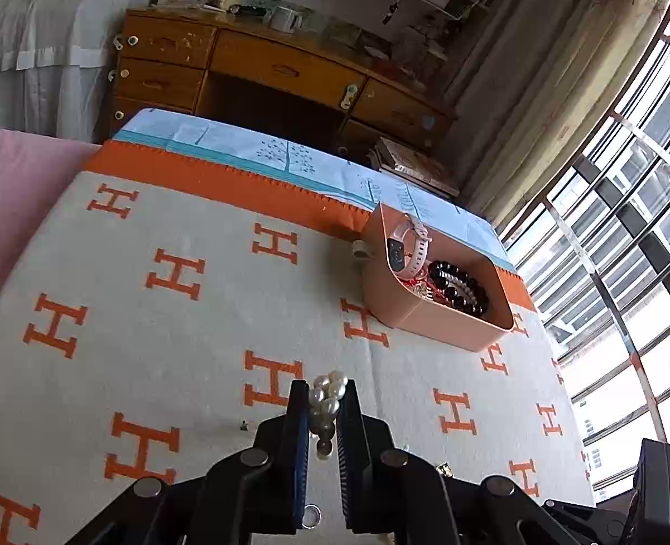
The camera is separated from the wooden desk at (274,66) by 94.2 cm.
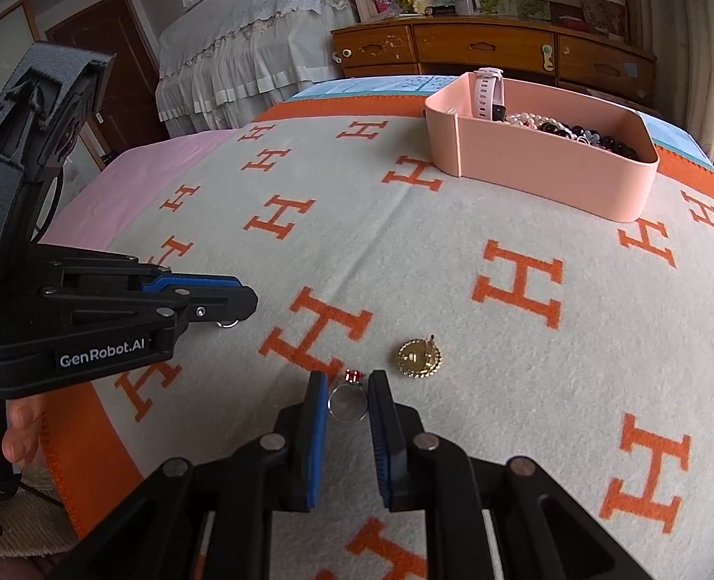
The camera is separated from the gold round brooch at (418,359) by 12.9 cm.
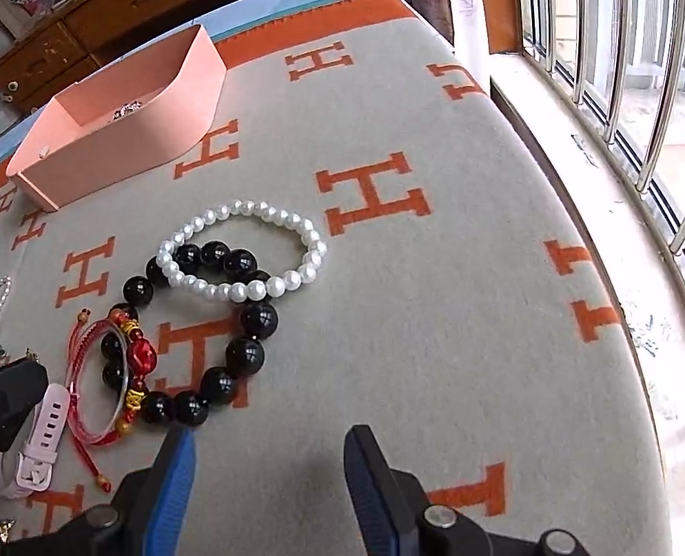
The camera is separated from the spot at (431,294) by 16.1 cm.
